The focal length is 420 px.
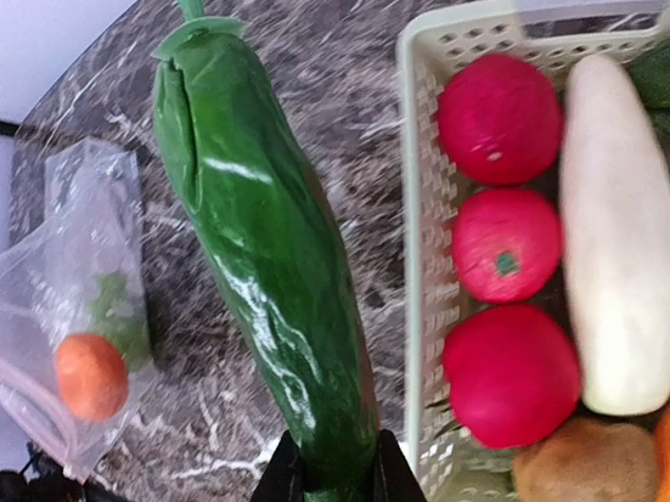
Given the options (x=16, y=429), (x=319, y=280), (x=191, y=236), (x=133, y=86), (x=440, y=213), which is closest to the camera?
(x=319, y=280)

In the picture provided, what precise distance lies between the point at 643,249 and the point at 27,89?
3.196 ft

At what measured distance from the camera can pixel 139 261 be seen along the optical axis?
17.04 inches

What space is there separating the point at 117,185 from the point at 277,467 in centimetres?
44.7

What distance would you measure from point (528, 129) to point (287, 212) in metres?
0.16

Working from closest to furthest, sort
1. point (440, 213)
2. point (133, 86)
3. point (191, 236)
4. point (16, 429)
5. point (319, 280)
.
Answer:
point (319, 280), point (440, 213), point (191, 236), point (133, 86), point (16, 429)

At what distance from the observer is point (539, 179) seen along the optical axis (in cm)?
21.6

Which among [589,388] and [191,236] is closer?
[589,388]

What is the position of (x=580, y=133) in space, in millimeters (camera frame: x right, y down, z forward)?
(125, -59, 181)

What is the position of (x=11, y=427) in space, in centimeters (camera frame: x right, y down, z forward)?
(-69.4, 38.6, 65.4)

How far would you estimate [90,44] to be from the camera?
576mm

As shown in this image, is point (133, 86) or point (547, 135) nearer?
point (547, 135)

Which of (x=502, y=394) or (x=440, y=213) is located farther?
(x=440, y=213)

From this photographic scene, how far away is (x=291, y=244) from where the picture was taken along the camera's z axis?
0.07m

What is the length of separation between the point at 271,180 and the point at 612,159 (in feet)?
0.59

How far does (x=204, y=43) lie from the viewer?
70mm

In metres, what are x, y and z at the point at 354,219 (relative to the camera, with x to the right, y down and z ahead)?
(0.014, -0.023, 0.304)

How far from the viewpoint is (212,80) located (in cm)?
6.8

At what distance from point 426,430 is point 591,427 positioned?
87mm

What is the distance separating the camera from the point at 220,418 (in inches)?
14.43

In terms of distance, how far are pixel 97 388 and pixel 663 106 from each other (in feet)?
1.49

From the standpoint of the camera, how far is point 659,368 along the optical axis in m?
0.15

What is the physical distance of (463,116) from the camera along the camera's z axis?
19.1 centimetres
